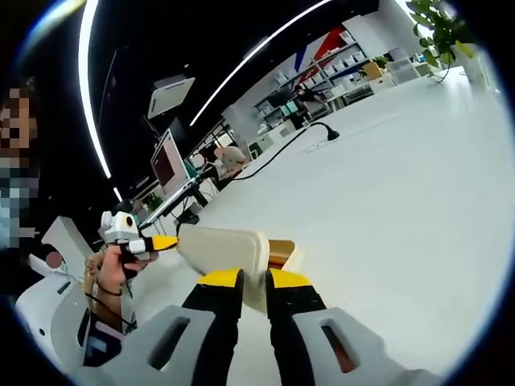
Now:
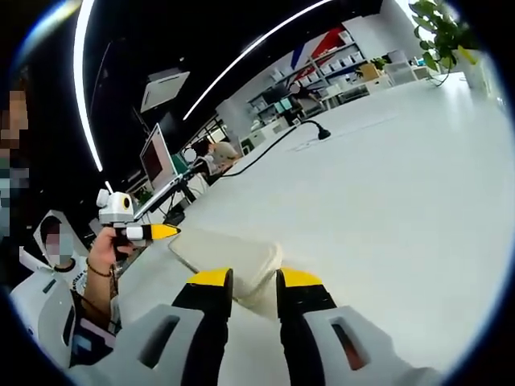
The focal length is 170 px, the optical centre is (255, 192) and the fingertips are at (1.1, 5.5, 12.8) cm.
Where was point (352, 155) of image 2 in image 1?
[360, 154]
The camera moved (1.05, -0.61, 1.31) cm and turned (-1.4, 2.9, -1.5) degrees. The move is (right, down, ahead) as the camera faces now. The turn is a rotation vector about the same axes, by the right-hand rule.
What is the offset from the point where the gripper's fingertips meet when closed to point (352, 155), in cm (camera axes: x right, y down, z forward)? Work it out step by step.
Match in image 1: (360, 154)
Lens distortion: too large to triangulate
Depth ≈ 24.6 cm
Right of the camera ≈ 16.1 cm
Down from the camera ≈ -6.2 cm
Offset = (right, down, depth) - fingertips = (16.1, -6.2, 24.6) - (1.1, 5.5, 12.8) = (15.0, -11.7, 11.8) cm
If I closed now, would that point be between the fingertips? no
